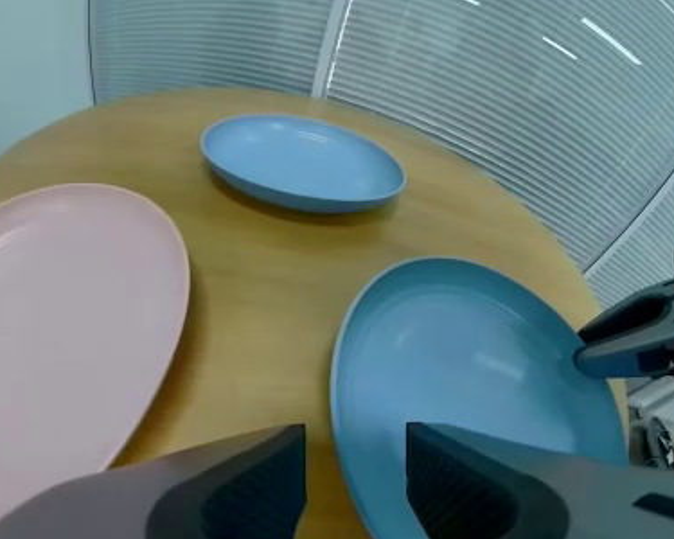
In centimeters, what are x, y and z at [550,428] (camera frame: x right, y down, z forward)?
(13.9, 10.2, 12.8)

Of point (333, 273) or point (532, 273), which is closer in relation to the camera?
point (333, 273)

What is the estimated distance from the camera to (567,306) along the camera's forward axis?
0.977 feet

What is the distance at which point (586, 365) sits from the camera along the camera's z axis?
165 millimetres

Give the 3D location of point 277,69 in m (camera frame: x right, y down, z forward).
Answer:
(-0.195, -0.639, 0.770)

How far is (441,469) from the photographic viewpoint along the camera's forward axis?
6.4 cm

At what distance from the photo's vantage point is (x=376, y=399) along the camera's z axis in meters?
0.126

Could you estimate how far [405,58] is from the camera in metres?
0.657

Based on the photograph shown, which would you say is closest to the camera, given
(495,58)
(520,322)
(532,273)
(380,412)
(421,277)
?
(380,412)

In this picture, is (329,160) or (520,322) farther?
(329,160)

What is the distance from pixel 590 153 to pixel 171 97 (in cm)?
112.5

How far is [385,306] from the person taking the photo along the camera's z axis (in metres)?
0.151

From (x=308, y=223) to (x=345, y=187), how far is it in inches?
3.69

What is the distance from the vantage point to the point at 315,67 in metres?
0.734

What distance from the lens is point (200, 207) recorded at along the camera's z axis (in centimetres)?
25.8

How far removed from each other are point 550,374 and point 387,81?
830mm

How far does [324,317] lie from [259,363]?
0.191 ft
